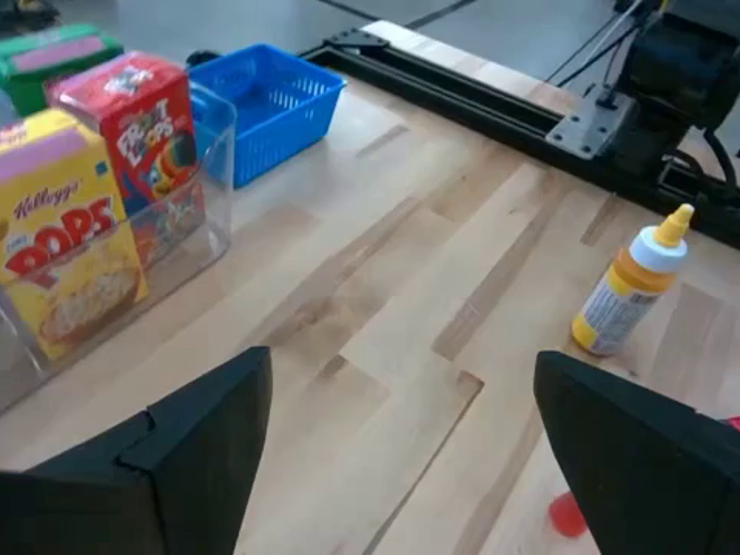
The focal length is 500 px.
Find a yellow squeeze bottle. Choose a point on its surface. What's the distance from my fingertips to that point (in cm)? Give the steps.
Where the fingertips would meet: at (407, 369), depth ~ 11.0 cm
Yellow squeeze bottle: at (632, 285), depth ~ 30.4 cm
Forward = object depth - fingertip depth = 30.4 - 11.0 = 19.4 cm
Right of the fingertips ~ 15.7 cm
Down from the fingertips ~ -1.7 cm
Distance = sqrt(forward**2 + right**2 + down**2) = sqrt(19.4**2 + 15.7**2 + (-1.7)**2) = 25.0 cm
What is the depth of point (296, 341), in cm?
33.3
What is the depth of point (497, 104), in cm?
56.6
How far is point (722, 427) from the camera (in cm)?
7.0
